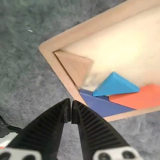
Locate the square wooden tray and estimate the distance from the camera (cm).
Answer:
(82, 31), 12.5 cm

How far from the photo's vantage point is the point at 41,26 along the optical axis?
0.133 meters

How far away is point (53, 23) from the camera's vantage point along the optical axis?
130 mm

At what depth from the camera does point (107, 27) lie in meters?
0.125

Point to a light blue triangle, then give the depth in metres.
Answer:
(115, 85), 0.155 metres

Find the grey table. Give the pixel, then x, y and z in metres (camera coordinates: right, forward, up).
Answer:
(12,66), at (-0.072, 0.162, 0.014)

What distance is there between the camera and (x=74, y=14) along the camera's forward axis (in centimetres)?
12.4

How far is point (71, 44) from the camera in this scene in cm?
13.6

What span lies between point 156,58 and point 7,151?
0.136 meters

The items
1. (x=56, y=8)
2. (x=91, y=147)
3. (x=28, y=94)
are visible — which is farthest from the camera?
(x=28, y=94)

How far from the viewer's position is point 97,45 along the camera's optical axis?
0.448 ft

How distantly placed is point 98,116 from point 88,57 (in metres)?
0.061

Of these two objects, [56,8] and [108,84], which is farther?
[108,84]

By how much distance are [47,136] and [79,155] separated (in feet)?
0.635

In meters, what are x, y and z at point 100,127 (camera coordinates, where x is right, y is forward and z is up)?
(0.013, 0.098, -0.031)

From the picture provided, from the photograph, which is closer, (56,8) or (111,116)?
(56,8)

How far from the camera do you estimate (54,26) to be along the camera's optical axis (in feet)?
0.432

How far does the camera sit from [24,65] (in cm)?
15.9

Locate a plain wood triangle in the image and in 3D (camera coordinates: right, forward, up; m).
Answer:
(74,65), at (-0.006, 0.146, 0.014)

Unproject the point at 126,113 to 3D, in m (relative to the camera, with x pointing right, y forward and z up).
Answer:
(0.055, 0.177, -0.039)

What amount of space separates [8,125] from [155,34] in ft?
0.731
